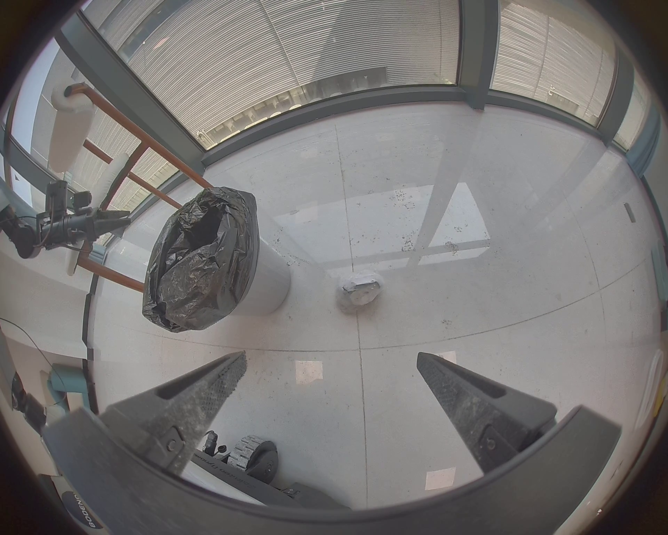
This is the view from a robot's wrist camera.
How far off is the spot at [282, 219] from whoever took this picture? About 53.4 cm.
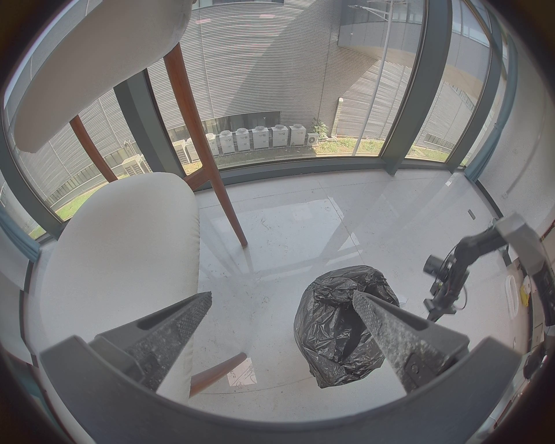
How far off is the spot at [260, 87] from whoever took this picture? About 52.0 cm.
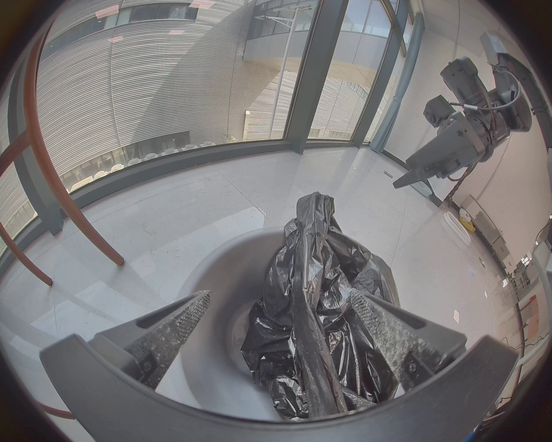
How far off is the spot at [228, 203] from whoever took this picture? About 53.5 cm.
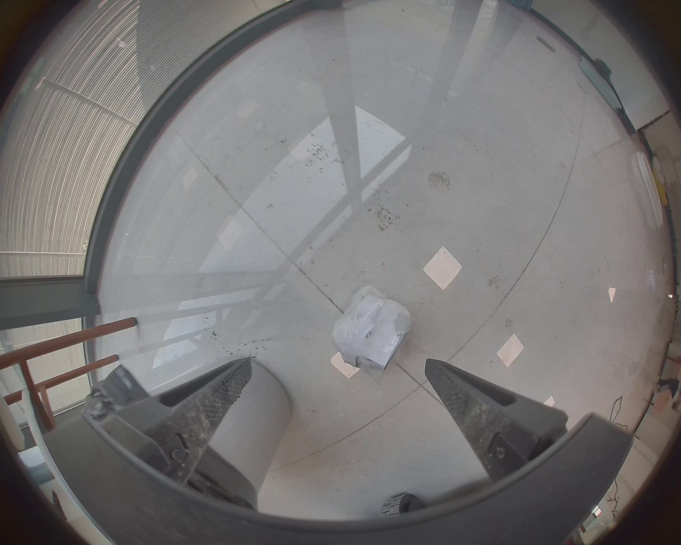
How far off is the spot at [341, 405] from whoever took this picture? About 27.7 cm.
